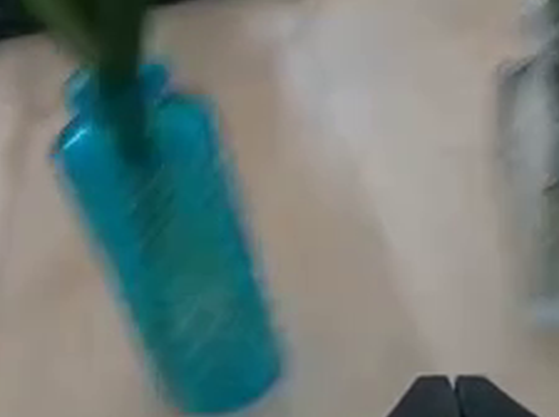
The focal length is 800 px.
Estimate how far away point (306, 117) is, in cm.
49.2
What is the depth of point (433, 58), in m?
0.535
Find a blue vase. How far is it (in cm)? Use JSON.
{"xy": [155, 197], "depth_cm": 25.6}
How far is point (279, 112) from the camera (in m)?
0.502
